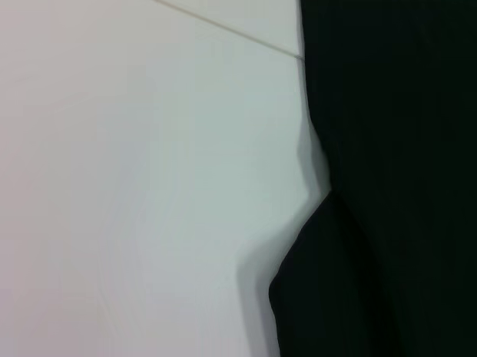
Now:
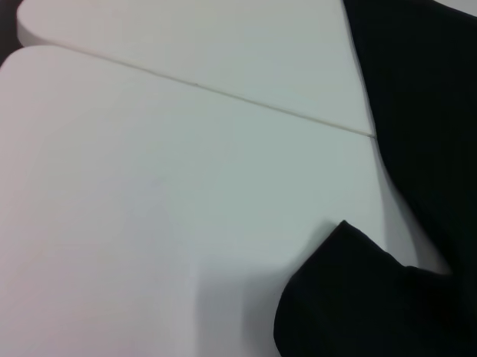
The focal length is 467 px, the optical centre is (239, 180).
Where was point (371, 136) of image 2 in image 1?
[298, 57]
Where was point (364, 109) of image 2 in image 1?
[295, 28]
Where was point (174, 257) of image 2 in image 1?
[34, 174]
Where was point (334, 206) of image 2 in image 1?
[244, 130]
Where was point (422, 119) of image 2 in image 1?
[357, 45]
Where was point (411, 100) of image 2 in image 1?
[348, 24]
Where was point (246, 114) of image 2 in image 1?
[153, 18]
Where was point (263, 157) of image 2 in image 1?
[167, 69]
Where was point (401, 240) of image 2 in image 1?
[314, 172]
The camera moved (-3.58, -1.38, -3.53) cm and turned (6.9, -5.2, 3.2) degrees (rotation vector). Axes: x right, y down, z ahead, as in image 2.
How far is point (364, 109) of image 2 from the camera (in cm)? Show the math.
In image 1: (295, 28)
Lens distortion: small
Without the rotation = (295, 28) rotated by (-6.9, 5.2, -3.2) degrees = (329, 82)
Disparity in x = 329 − 364 = -35 px
Pixels from centre = 329 − 239 = 90 px
Depth = (focal length × move right − pixels from centre × move ahead) / disparity = (467 × (-3.58) − 90 × (-3.53)) / (-35) = (-1671.86 − (-317.7)) / (-35) = -1354.16 / (-35) = 38.7 cm
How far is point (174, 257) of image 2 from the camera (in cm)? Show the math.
In image 1: (34, 174)
Lens distortion: small
Without the rotation = (34, 174) rotated by (-6.9, 5.2, -3.2) degrees = (83, 240)
Disparity in x = 83 − 174 = -91 px
Pixels from centre = 83 − 239 = -156 px
Depth = (focal length × move right − pixels from centre × move ahead) / disparity = (467 × (-3.58) − (-156) × (-3.53)) / (-91) = (-1671.86 − 550.68) / (-91) = -2222.54 / (-91) = 24.4 cm
